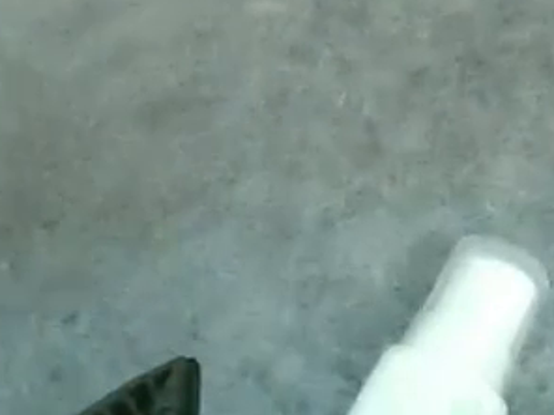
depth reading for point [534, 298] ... 0.14 metres
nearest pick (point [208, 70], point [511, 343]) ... point [511, 343]
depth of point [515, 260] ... 0.15 metres
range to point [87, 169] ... 0.19 metres
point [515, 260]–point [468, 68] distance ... 0.04 metres
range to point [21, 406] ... 0.17 metres
